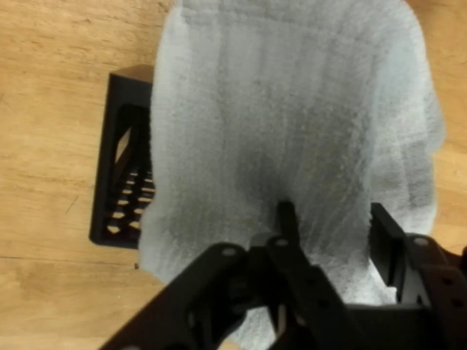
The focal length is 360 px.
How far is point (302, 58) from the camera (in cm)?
13.1
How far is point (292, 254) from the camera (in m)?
0.118
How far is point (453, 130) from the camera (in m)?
0.342
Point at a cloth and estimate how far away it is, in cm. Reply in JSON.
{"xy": [265, 112], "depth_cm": 13.7}
